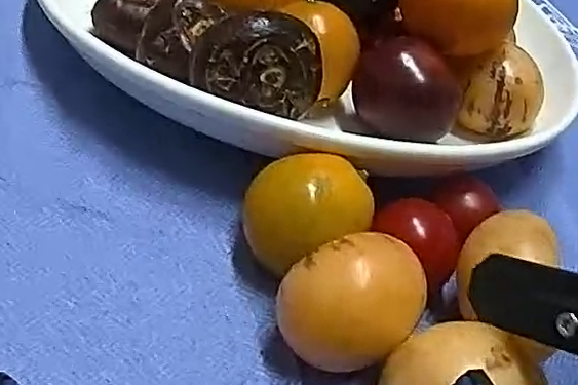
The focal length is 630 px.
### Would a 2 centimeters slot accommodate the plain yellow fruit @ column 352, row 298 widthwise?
No.

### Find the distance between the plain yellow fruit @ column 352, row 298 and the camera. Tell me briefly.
I'd say 15.0 centimeters.

